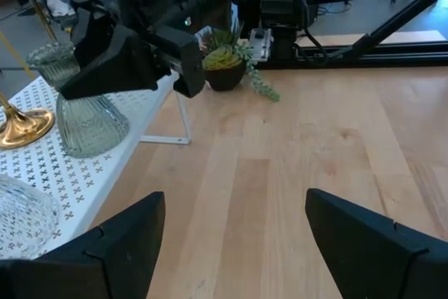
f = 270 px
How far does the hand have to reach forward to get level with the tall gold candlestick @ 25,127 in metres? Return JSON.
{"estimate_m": 0.178}
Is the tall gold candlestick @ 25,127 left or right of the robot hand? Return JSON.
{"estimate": "left"}
